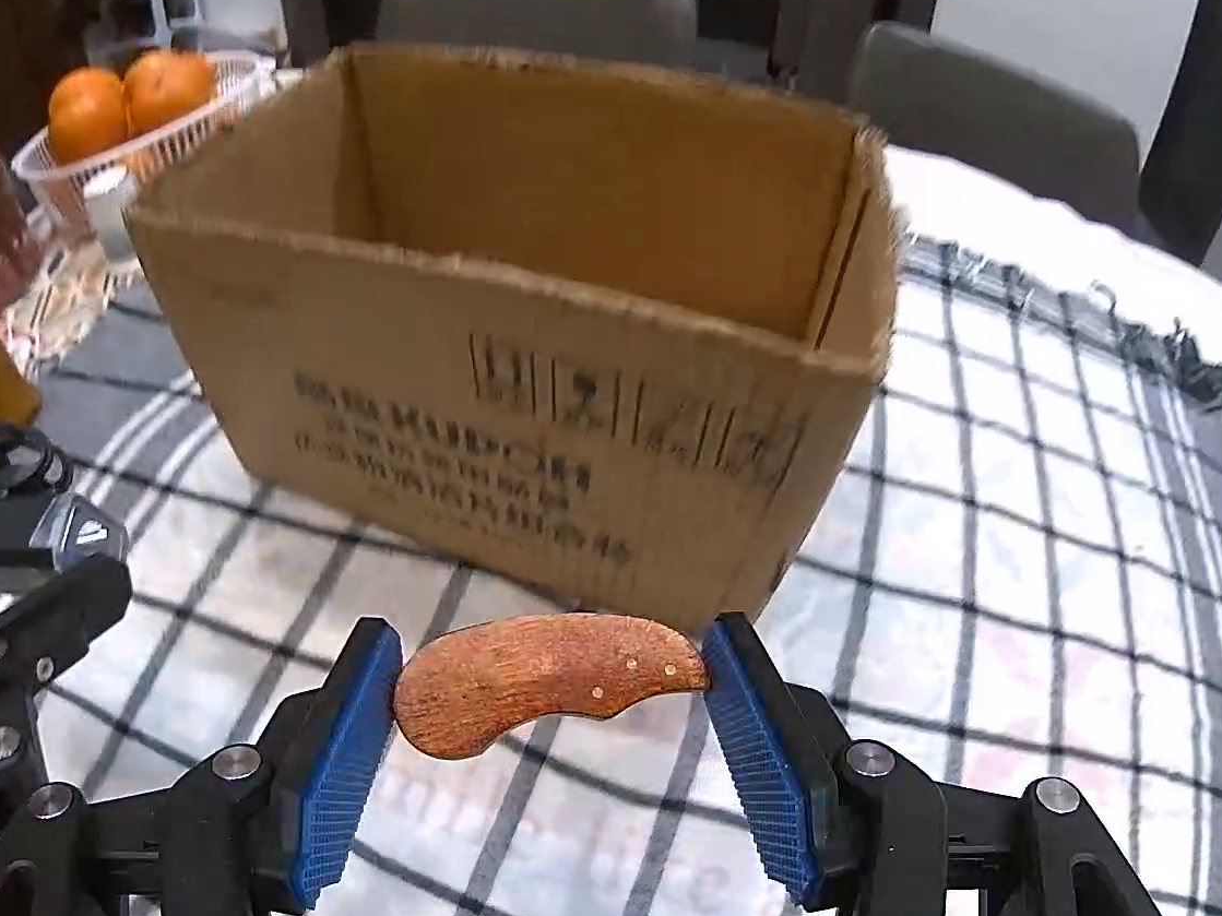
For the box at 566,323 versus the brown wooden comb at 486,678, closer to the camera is the brown wooden comb.
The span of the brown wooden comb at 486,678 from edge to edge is 0.7 inches.
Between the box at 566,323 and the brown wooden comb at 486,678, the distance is 3.0 inches.
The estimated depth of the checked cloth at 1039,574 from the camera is 10.1 inches.
